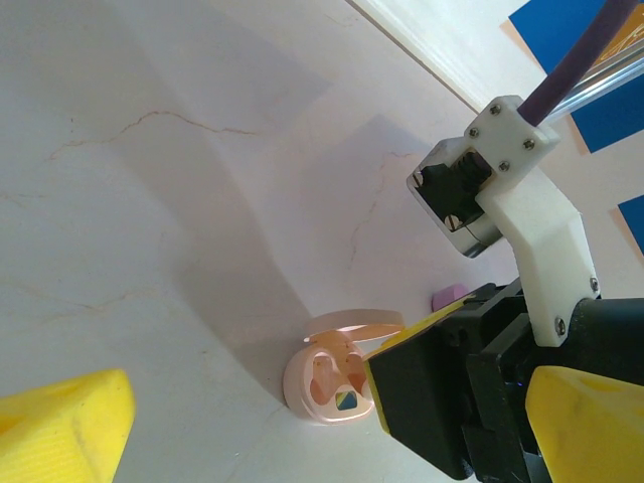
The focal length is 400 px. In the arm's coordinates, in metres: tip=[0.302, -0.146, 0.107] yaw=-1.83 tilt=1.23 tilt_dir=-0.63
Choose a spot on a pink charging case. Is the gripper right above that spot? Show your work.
Pink charging case: at (320, 387)
Where the gripper would land: (152, 437)
Error right in the picture ≈ 0.071 m
Error up in the picture ≈ 0.028 m
Picture right, in the arm's axes = (cos(yaw), sin(yaw)) = (cos(-1.83), sin(-1.83)) = (-0.256, -0.967)
Picture up, in the arm's axes = (-sin(yaw), cos(yaw)) = (0.967, -0.256)
Move = error right × picture right + error up × picture up = 0.071 × (-0.256, -0.967) + 0.028 × (0.967, -0.256) = (0.009, -0.076) m
Goal = tip + move = (0.302, -0.146) + (0.009, -0.076) = (0.311, -0.222) m
Length of the move = √(0.009² + (-0.076)²) = 0.077 m
Lined up (within 0.02 m)? 0.077 ≥ 0.02, so no
